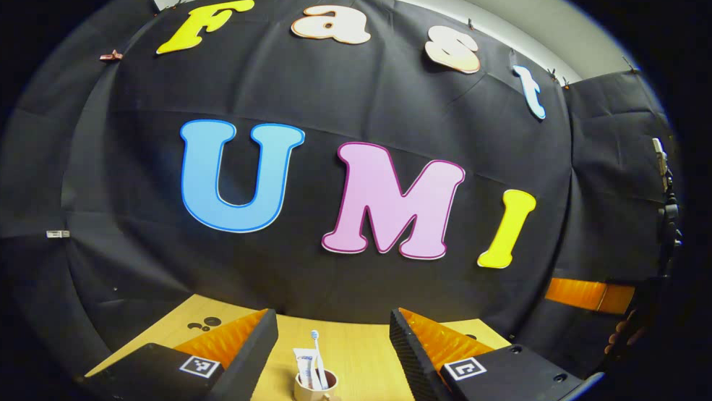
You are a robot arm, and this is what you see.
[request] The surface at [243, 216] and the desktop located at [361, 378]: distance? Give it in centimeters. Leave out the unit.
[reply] 55.8
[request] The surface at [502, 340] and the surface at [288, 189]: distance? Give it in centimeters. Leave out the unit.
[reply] 93.3
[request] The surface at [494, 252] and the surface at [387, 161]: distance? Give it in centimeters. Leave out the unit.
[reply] 49.3
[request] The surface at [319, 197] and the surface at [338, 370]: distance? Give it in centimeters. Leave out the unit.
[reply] 51.2
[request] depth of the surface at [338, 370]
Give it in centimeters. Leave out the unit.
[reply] 42.8
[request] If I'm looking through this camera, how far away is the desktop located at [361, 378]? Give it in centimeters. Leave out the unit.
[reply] 40.4
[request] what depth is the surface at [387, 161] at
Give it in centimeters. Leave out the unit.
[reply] 58.3
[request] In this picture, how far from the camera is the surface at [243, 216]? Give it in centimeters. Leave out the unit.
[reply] 53.1
